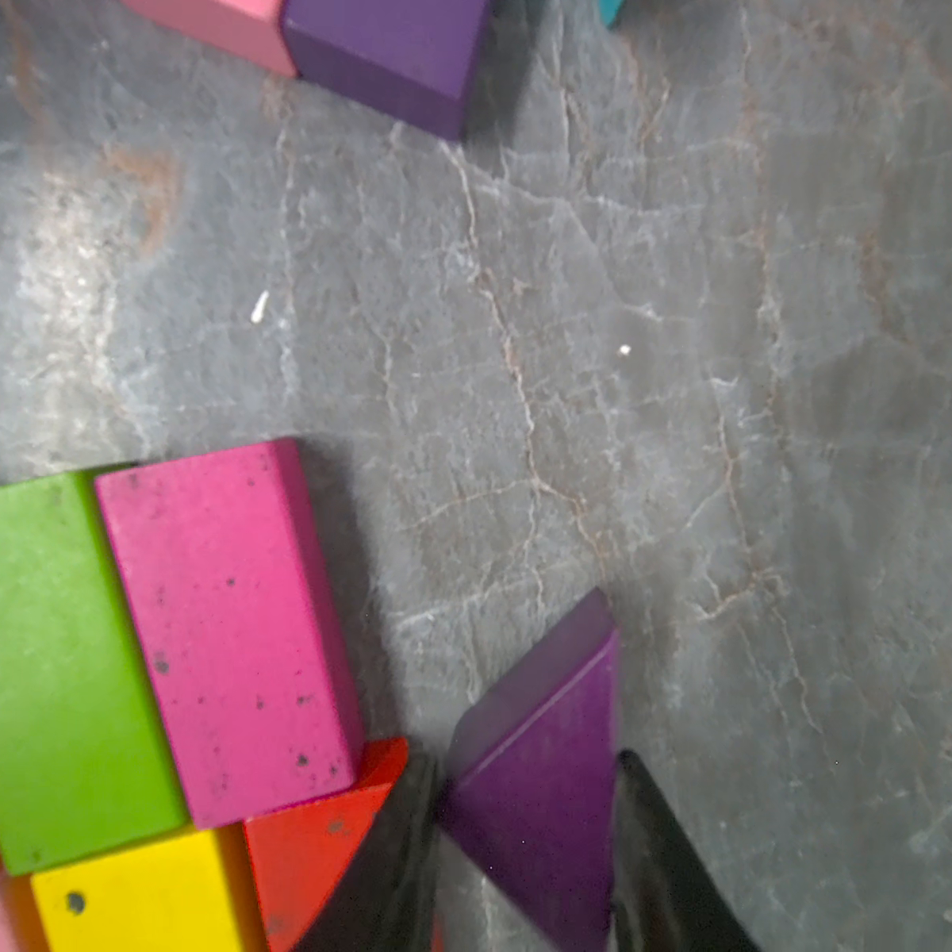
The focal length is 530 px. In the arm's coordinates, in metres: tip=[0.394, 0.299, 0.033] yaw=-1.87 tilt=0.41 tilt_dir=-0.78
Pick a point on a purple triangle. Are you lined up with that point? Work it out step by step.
Purple triangle: pixel (542, 792)
Going straight down, the gripper lands at: (524, 778)
Gap right in the image ≈ 0.001 m
Gap up in the image ≈ 0.004 m
Image right, in the arm's axes = (cos(yaw), sin(yaw)) = (cos(-1.87), sin(-1.87)) = (-0.295, -0.956)
Image up, in the arm's axes = (-sin(yaw), cos(yaw)) = (0.956, -0.295)
Move = gap right · image right + gap up · image up = 0.001 · (-0.295, -0.956) + 0.004 · (0.956, -0.295) = (0.004, -0.002) m
Goal = tip + move = (0.394, 0.299) + (0.004, -0.002) = (0.398, 0.297) m
Length of the move = √(0.004² + (-0.002)²) = 0.004 m
Lined up (within 0.02 m)? 0.004 < 0.02, so yes
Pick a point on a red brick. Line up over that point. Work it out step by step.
Red brick: pixel (319, 833)
Going straight down, the gripper lands at: (524, 778)
Gap right in the image ≈ -0.038 m
Gap up in the image ≈ -0.013 m
Image right, in the arm's axes = (cos(yaw), sin(yaw)) = (cos(-1.87), sin(-1.87)) = (-0.295, -0.956)
Image up, in the arm's axes = (-sin(yaw), cos(yaw)) = (0.956, -0.295)
Move = gap right · image right + gap up · image up = -0.038 · (-0.295, -0.956) + (-0.013) · (0.956, -0.295) = (-0.001, 0.040) m
Goal = tip + move = (0.394, 0.299) + (-0.001, 0.040) = (0.393, 0.339) m
Length of the move = √((-0.001)² + 0.040²) = 0.040 m
Lined up to begin with (within 0.02 m)? 0.040 ≥ 0.02, so no
